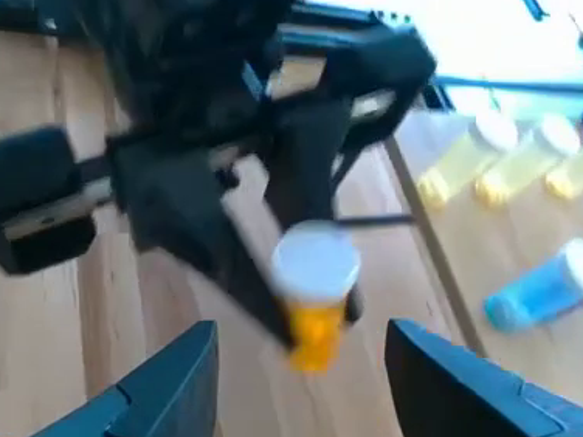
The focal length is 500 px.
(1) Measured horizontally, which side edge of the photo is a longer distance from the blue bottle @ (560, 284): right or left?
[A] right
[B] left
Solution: [B]
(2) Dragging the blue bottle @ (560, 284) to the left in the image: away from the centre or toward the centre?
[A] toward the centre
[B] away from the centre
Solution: [A]
